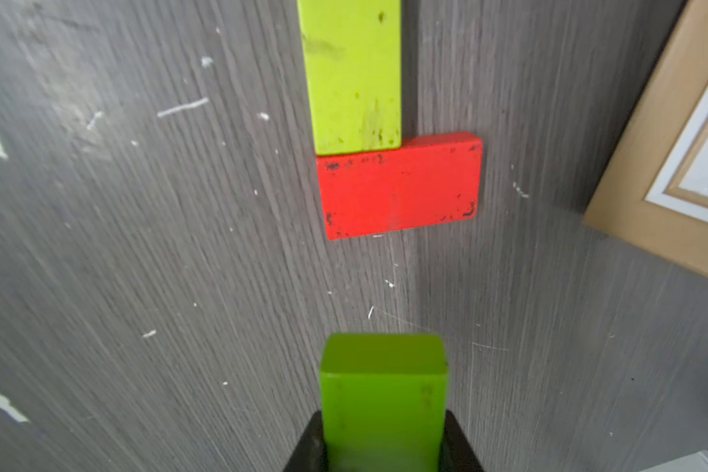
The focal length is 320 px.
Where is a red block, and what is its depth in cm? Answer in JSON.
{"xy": [414, 186], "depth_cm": 12.1}
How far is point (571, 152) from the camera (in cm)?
14.6
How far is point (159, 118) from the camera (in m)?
0.107
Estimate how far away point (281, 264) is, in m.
0.139
